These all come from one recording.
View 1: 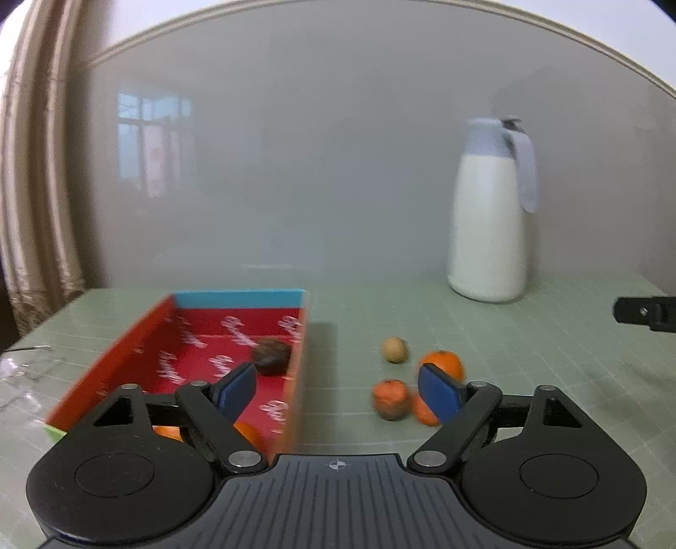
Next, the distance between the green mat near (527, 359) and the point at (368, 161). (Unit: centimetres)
The segment joining the green mat near (527, 359) and the point at (368, 161) has a length of 38.9 centimetres.
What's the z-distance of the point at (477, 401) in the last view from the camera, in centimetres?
The point at (477, 401) in the last view is at a depth of 8.5 centimetres.
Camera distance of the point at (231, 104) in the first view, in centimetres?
The depth of the point at (231, 104) in the first view is 46.7 centimetres.
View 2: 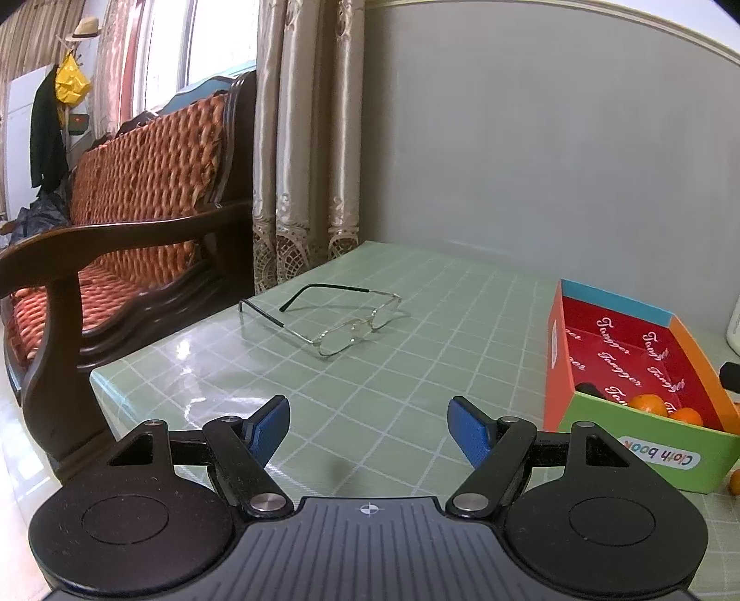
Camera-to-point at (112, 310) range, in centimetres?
The depth at the point at (112, 310) is 63.6 centimetres.
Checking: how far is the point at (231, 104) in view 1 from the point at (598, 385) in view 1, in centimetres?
Taking depth into account, the point at (231, 104) in view 1 and the point at (598, 385) in view 1 are 67.2 centimetres apart.
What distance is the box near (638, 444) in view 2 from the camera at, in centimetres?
The depth of the box near (638, 444) in view 2 is 16.2 centimetres.
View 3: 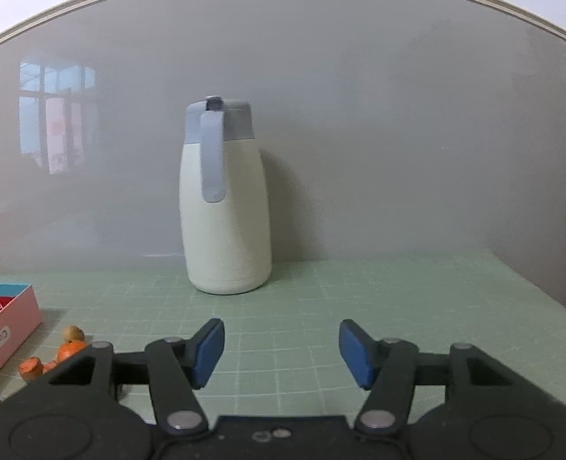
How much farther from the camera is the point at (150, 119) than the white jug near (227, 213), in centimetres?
Relative to the white jug near (227, 213), the point at (150, 119) is further back by 9.1 centimetres.
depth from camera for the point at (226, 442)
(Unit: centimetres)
The depth of the point at (226, 442) is 4.9 centimetres.
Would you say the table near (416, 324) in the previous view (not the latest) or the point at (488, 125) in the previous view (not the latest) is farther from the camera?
Between the table near (416, 324) in the previous view (not the latest) and the point at (488, 125) in the previous view (not the latest), the one lying at greater depth is the point at (488, 125) in the previous view (not the latest).
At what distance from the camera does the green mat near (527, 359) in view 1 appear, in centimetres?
The distance from the camera to the green mat near (527, 359) in view 1 is 29.9 centimetres.
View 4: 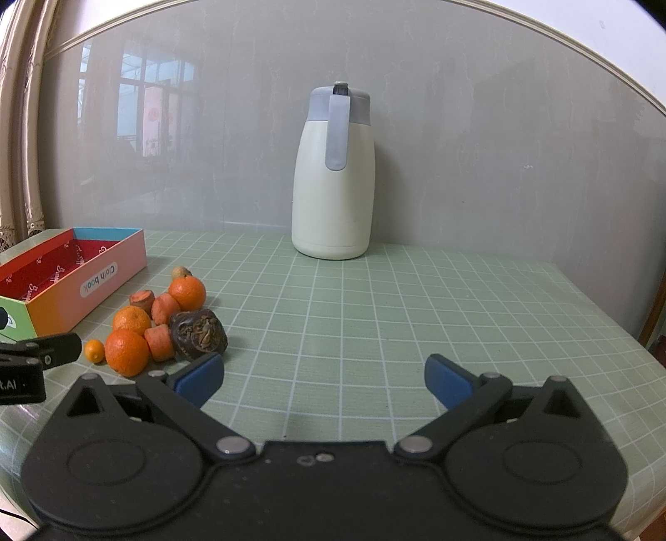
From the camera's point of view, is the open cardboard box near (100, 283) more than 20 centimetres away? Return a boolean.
true
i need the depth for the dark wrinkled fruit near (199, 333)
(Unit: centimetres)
The camera sees the dark wrinkled fruit near (199, 333) at a depth of 23.6 centimetres.
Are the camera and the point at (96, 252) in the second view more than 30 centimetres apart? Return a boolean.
true
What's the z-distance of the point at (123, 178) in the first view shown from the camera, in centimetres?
The point at (123, 178) in the first view shown is at a depth of 51.4 centimetres.
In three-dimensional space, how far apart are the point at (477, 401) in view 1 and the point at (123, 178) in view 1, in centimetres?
The estimated distance from the point at (123, 178) in view 1 to the point at (477, 401) in view 1 is 70.2 centimetres.
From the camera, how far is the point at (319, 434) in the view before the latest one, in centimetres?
The photo places the point at (319, 434) in the view before the latest one at a depth of 5.2 centimetres.
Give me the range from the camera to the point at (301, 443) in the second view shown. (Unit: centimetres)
From where the picture was taken, the point at (301, 443) in the second view shown is about 21.0 centimetres away.
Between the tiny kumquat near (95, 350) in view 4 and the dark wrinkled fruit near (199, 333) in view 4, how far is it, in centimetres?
The dark wrinkled fruit near (199, 333) in view 4 and the tiny kumquat near (95, 350) in view 4 are 10.8 centimetres apart.
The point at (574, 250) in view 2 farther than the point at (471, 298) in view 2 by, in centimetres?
Along the viewing axis, the point at (574, 250) in view 2 lies beyond the point at (471, 298) in view 2 by 9.1 centimetres.
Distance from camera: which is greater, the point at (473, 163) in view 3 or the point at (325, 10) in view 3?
Comparing how far the point at (473, 163) in view 3 and the point at (325, 10) in view 3 are from the camera, the farther is the point at (473, 163) in view 3.
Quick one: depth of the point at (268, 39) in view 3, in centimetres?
As far as I can tell, the point at (268, 39) in view 3 is 49.7 centimetres from the camera.
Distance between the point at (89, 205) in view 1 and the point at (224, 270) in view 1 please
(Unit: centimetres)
Measured point to point, the point at (89, 205) in view 1 and the point at (224, 270) in view 1 are 38.4 centimetres apart.
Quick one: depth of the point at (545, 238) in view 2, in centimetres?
The distance between the camera and the point at (545, 238) in view 2 comes out to 55.5 centimetres.
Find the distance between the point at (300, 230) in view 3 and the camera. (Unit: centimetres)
From the lens, the point at (300, 230) in view 3 is about 57.9 centimetres away.
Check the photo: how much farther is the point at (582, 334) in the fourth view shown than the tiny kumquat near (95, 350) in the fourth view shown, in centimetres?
The camera's distance to the point at (582, 334) in the fourth view shown is greater than its distance to the tiny kumquat near (95, 350) in the fourth view shown by 9.6 centimetres.
